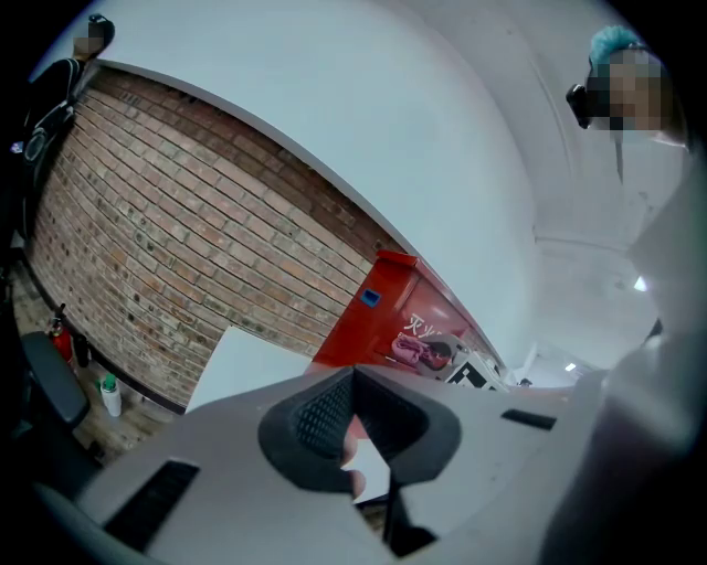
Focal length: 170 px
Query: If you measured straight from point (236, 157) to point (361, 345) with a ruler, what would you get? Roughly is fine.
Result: 77 centimeters.
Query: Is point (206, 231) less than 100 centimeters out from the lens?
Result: Yes.
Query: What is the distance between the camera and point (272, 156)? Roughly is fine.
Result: 51 centimeters.
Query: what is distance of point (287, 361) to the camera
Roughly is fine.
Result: 63 centimeters.
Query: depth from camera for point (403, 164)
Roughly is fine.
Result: 57 centimeters.
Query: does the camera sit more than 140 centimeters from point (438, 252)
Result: No.
